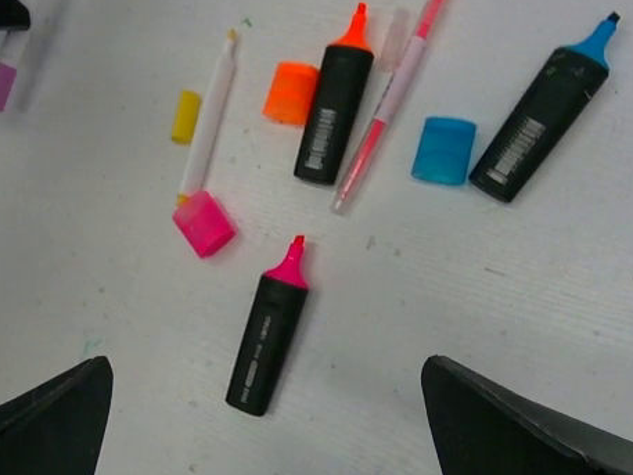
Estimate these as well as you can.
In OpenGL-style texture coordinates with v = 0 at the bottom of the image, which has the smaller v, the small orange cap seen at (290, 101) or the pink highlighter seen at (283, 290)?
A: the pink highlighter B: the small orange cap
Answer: A
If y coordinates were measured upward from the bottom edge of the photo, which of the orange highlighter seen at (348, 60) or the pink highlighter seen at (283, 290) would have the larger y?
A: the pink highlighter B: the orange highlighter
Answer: B
